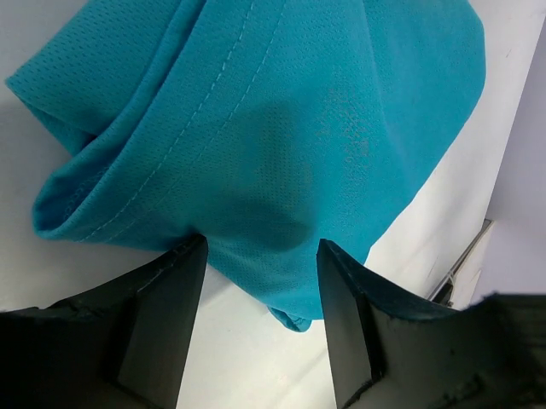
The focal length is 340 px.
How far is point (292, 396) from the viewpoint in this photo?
0.285 meters

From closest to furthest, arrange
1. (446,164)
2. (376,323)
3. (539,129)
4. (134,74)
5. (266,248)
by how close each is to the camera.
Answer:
(376,323), (134,74), (266,248), (446,164), (539,129)

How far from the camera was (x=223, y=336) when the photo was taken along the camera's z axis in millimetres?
190

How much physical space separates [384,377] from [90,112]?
97 mm

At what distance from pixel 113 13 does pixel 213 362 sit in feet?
0.576

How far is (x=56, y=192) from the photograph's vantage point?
0.098m

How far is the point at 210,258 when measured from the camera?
0.151 metres

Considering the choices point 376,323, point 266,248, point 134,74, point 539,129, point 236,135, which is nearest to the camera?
point 376,323

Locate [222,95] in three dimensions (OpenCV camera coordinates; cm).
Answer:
(-1.7, -3.7, 11.1)

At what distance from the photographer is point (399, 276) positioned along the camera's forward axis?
37.6cm

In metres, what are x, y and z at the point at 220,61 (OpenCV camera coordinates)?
(-0.017, -0.046, 0.106)

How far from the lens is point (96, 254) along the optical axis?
0.397 ft

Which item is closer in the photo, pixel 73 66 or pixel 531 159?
pixel 73 66

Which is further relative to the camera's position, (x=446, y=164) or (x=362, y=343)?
(x=446, y=164)

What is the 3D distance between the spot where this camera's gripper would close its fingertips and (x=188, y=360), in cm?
8.0

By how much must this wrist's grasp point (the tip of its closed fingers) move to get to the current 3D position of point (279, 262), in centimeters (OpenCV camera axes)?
(0.9, 1.1, 1.7)

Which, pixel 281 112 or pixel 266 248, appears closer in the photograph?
pixel 281 112

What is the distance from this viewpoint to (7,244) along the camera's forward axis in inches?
3.95

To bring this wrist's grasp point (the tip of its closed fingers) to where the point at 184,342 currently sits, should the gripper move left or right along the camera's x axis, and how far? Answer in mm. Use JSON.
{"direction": "left", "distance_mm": 26}

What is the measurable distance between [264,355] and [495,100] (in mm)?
400

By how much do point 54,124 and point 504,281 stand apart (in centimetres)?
83.4

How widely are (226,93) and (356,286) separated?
73mm

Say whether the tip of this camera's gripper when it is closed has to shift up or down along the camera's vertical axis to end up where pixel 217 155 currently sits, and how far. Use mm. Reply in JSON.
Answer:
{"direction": "up", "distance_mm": 35}

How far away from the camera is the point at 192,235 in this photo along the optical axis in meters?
0.136

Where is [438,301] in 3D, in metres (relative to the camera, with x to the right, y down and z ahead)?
(0.263, 0.148, 0.527)

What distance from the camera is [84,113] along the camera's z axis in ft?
0.300

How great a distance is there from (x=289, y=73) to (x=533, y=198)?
642 mm
